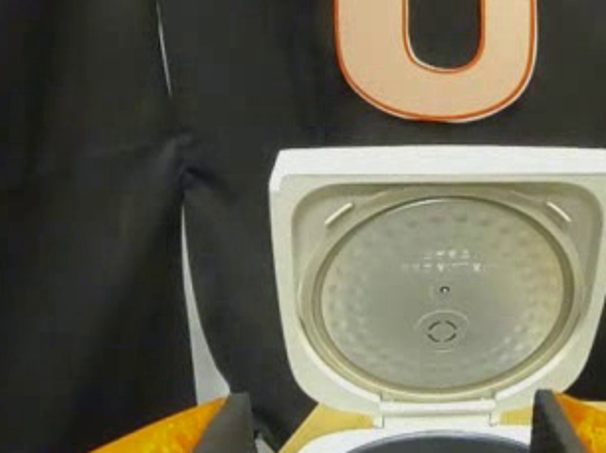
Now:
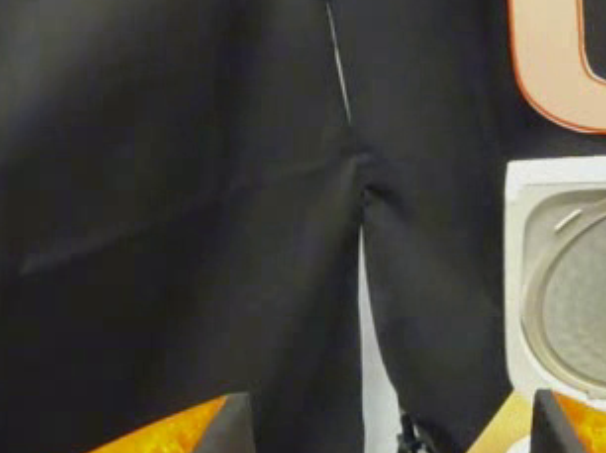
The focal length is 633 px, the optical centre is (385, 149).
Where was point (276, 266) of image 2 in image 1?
[89, 251]
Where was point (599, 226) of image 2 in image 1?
[374, 221]
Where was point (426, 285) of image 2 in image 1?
[249, 273]
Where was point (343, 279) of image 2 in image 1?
[164, 266]
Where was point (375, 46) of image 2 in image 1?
[198, 24]
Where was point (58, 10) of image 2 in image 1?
out of view
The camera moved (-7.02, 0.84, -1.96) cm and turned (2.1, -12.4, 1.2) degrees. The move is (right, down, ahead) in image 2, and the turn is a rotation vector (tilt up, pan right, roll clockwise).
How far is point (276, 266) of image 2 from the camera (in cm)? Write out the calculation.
Same point in image 1: (89, 251)
Lens distortion: too large to triangulate
Estimated depth ≈ 89.4 cm
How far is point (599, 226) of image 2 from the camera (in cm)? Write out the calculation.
Same point in image 1: (374, 221)
Lens distortion: too large to triangulate
Estimated depth ≈ 43.4 cm
